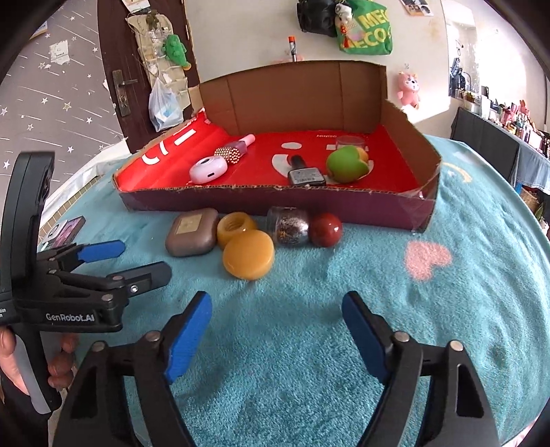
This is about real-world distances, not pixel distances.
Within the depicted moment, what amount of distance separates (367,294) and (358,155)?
14.4 centimetres

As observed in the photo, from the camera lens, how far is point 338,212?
6.44 inches

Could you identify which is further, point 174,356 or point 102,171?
point 102,171

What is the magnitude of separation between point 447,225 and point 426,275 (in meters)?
0.073

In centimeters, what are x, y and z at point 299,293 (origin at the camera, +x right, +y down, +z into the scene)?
(1.6, 3.6, 13.6)

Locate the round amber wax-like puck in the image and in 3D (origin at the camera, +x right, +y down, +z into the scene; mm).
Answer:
(248, 259), at (-18, 13, 138)

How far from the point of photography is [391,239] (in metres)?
0.156

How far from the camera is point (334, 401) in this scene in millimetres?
83

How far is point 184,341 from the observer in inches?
2.97

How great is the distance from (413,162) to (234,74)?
34.9cm

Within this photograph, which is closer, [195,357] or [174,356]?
[174,356]

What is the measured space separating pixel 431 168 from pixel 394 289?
0.319 ft

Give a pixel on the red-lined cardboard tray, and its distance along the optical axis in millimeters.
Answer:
(378, 208), 146 millimeters

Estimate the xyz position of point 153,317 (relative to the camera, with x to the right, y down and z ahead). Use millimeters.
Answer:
(-93, 60, 133)

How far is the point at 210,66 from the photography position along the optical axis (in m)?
1.069

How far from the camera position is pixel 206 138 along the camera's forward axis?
357 mm

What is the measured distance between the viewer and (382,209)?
5.74 inches

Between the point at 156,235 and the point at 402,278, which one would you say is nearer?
the point at 402,278

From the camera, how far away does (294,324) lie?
121 millimetres

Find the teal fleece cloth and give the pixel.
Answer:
(458, 304)
